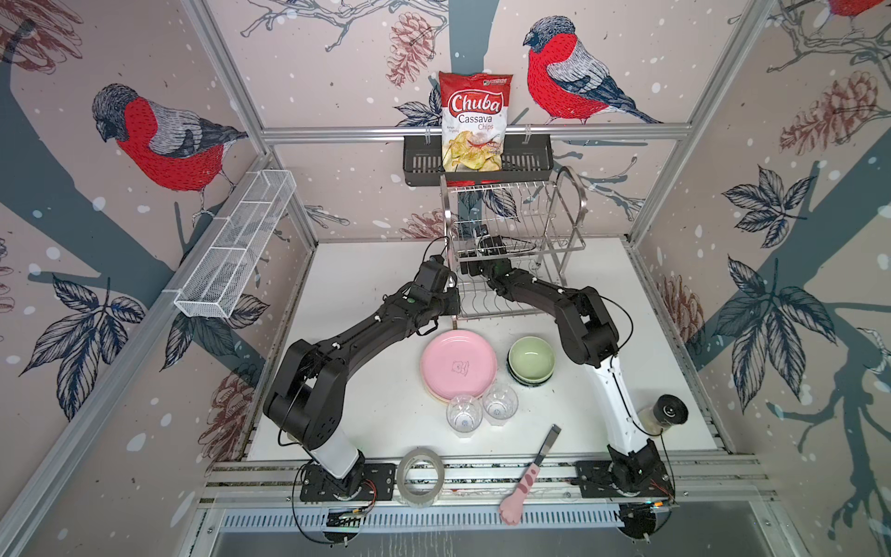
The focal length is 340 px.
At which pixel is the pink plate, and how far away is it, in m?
(456, 362), 0.908 m
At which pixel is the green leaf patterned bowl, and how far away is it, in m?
(529, 372), 0.876 m
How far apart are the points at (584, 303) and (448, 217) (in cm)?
33.5
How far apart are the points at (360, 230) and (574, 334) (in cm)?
89.4
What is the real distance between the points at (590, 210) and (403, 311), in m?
0.86
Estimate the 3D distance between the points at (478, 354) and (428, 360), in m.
0.14
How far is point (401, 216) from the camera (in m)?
1.21
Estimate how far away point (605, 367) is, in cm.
63.7
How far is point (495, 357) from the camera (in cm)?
88.3
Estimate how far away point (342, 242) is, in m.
1.26
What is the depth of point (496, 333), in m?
0.99
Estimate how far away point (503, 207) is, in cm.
120.3
